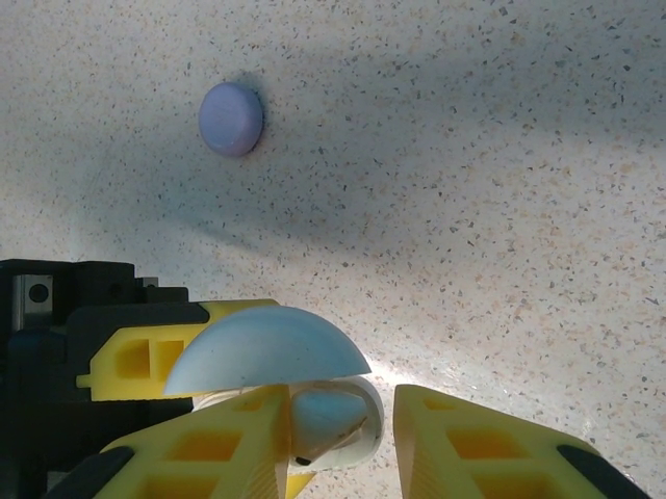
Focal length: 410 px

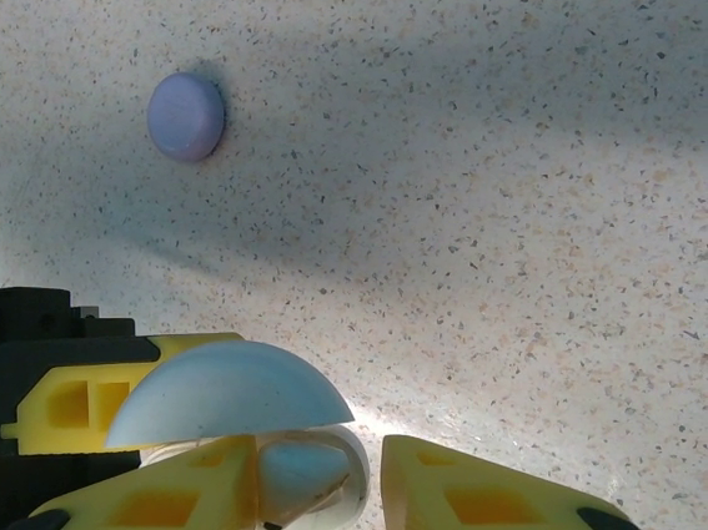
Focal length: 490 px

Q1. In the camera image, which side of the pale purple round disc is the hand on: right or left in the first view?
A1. Right.

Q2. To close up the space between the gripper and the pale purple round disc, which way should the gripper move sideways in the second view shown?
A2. Left.

